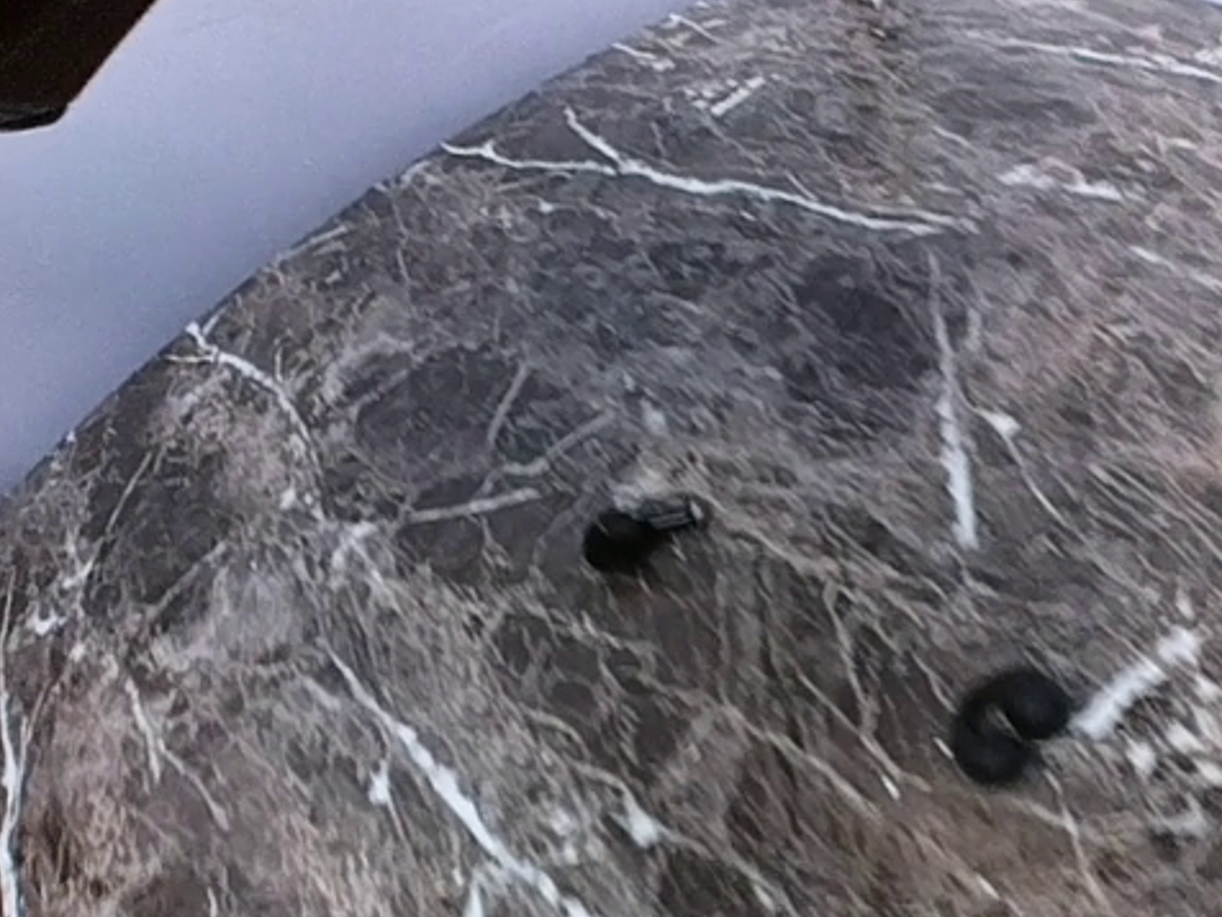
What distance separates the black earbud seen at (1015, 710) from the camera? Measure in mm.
172
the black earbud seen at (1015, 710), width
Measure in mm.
26
